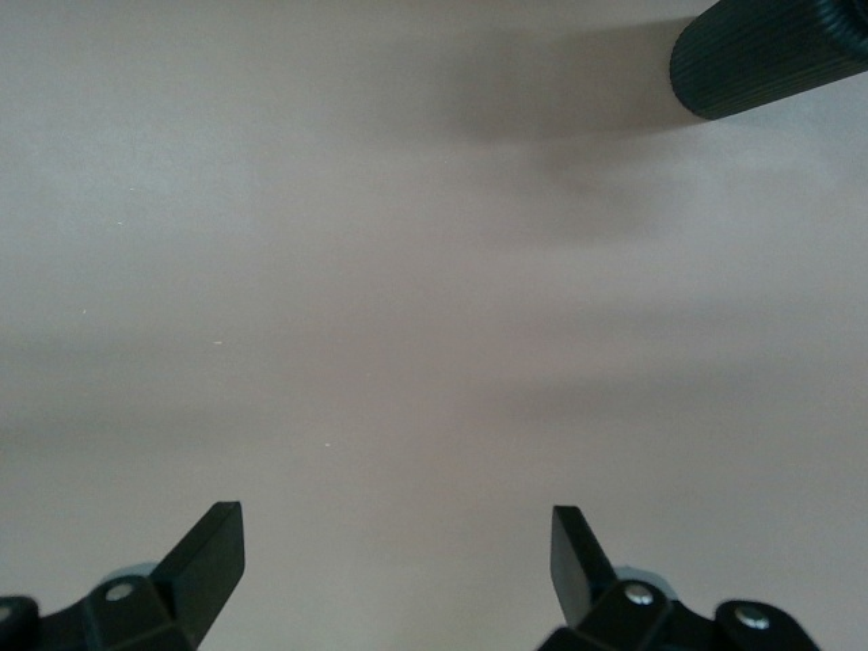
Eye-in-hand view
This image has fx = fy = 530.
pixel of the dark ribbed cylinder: (773, 53)
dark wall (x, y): dark wall not visible
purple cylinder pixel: not visible
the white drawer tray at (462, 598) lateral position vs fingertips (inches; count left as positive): not in view
